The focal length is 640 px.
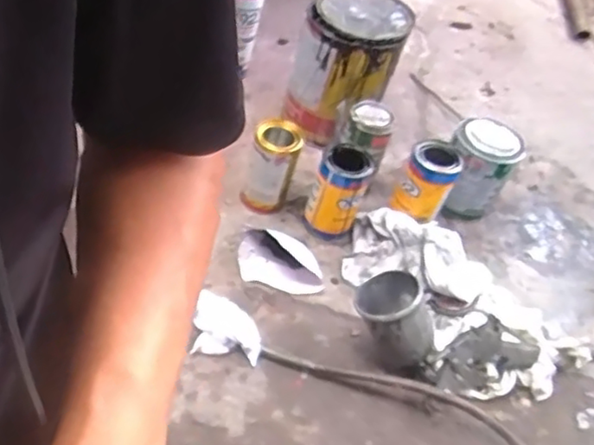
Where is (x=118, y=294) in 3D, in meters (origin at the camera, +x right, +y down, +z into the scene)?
(-0.085, 0.034, 0.293)

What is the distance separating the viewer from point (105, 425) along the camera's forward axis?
9.92 inches

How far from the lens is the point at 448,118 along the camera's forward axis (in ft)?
4.136

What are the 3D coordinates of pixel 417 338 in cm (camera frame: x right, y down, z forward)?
(13.8, 13.9, 79.2)

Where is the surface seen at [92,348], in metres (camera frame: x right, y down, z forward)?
(-0.091, 0.057, 0.275)

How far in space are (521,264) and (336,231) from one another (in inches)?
11.23

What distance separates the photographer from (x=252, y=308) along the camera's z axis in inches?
34.41

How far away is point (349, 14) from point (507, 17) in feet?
2.340

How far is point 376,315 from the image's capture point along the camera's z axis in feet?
2.536

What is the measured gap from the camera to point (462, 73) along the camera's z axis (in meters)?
1.401

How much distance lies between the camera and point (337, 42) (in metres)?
0.998

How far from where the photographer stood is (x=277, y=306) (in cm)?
87.2

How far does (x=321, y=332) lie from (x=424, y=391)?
150 millimetres

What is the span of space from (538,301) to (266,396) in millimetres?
435

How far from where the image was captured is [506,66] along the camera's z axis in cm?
144.5

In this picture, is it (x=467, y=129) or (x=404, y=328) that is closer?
(x=404, y=328)

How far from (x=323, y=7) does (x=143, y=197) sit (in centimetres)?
77.5

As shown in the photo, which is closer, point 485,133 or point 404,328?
point 404,328

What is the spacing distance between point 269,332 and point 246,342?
0.063 metres

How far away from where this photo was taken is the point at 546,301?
99.0cm
